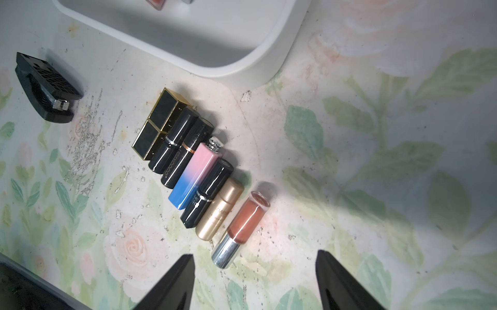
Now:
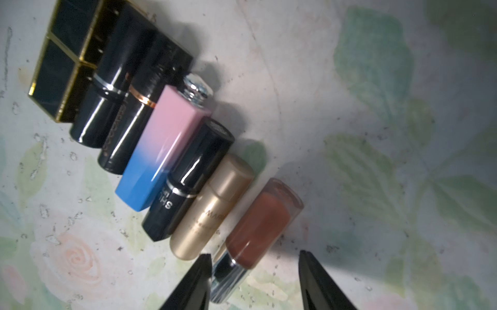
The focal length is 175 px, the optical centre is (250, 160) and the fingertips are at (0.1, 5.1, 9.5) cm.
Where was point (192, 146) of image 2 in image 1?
[211, 173]
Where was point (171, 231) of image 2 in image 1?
[197, 222]
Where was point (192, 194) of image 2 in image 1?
[210, 199]
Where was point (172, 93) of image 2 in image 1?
[202, 146]
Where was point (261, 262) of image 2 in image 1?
[249, 245]
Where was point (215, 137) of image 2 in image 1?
[223, 168]
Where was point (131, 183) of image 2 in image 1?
[177, 193]
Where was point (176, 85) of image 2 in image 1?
[205, 142]
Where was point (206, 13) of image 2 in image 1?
[221, 106]
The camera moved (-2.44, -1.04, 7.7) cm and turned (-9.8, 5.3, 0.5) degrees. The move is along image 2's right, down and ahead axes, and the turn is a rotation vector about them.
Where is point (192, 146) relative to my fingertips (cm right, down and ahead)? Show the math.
Same point in image 1: (211, 173)
Lens distortion: small
Without the rotation = (211, 173) rotated by (9.8, -5.3, -0.5) degrees = (193, 143)
Disparity in y = 143 - 146 = -3 px, too small to triangulate
Estimated depth ~ 8.9 cm
Right of the camera = (x - centre x) * depth / focal length = (192 - 250) * 8.9 / 175 = -2.9 cm
Down from the camera = (y - centre y) * depth / focal length = (146 - 160) * 8.9 / 175 = -0.7 cm
Offset = (right, down, depth) - fingertips = (-2.9, -0.7, 8.9) - (0.1, 5.1, 9.5) = (-3.0, -5.8, -0.6) cm
Between the fingers? no
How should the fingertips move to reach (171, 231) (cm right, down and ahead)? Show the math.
Same point in image 1: (197, 222)
Lens distortion: small
Without the rotation = (197, 222) rotated by (9.8, -5.3, -0.5) degrees = (182, 192)
Disparity in y = 192 - 231 = -39 px
Pixels from centre = 192 - 160 = 32 px
Depth = (focal length * move down - pixels from centre * move ahead) / disparity = (175 * (-1.04) - 32 * 7.7) / (-39) = (-182 - 246.4) / (-39) = -428.4 / (-39) = 11.0 cm
Right of the camera ~ -5.0 cm
Down from the camera ~ 4.2 cm
Offset = (right, down, depth) - fingertips = (-5.0, 4.2, 11.0) - (0.1, 5.1, 9.5) = (-5.1, -0.9, 1.5) cm
Between the fingers? no
